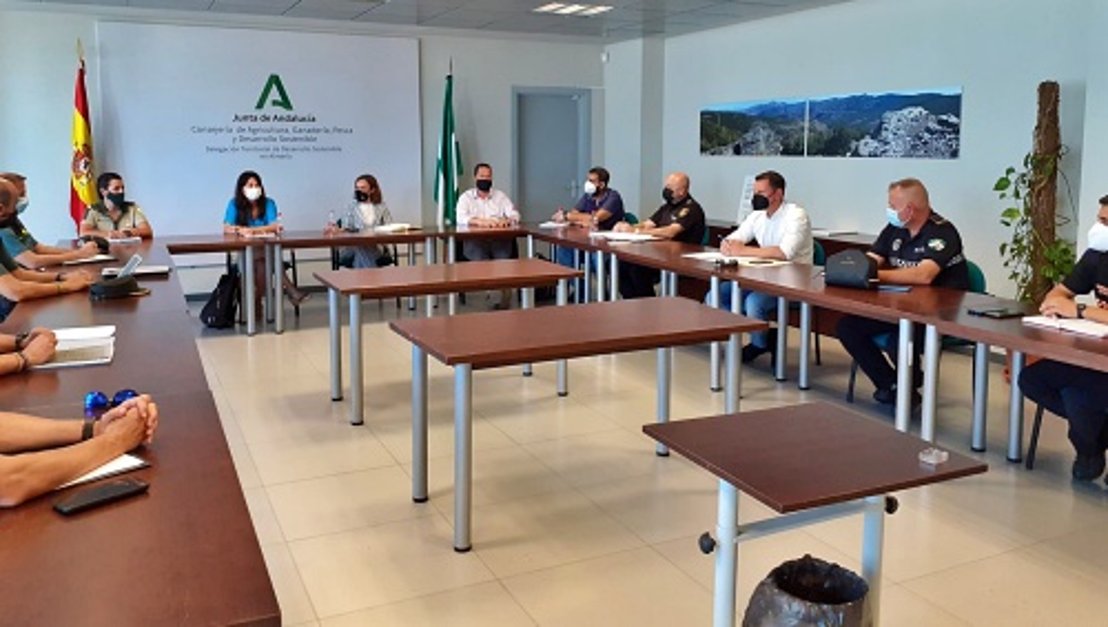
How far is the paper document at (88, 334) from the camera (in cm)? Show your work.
Edges: (55, 335), (115, 331)
Real size parallel to the image plane ~ 20.1 cm
Size in pixels = sqrt((115 - 55)**2 + (335 - 331)**2) = 60 px
Focal length ~ 910 px
Distance = focal length * real size / size in pixels = 910 * 20.1 / 60 = 304.9 cm
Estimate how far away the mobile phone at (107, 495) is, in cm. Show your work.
Edges: (53, 509), (146, 482)
Real size parallel to the image plane ~ 17.3 cm
Size in pixels = sqrt((146 - 53)**2 + (509 - 482)**2) = 97 px
Distance = focal length * real size / size in pixels = 910 * 17.3 / 97 = 162.3 cm
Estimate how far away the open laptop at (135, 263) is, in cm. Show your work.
Edges: (101, 271), (169, 268)
Real size parallel to the image plane ~ 34.4 cm
Size in pixels = sqrt((169 - 101)**2 + (271 - 268)**2) = 68 px
Distance = focal length * real size / size in pixels = 910 * 34.4 / 68 = 460.4 cm
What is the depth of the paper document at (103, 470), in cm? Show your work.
Edges: (58, 487), (148, 463)
Real size parallel to the image plane ~ 18.3 cm
Size in pixels = sqrt((148 - 58)**2 + (487 - 463)**2) = 93 px
Distance = focal length * real size / size in pixels = 910 * 18.3 / 93 = 179.1 cm
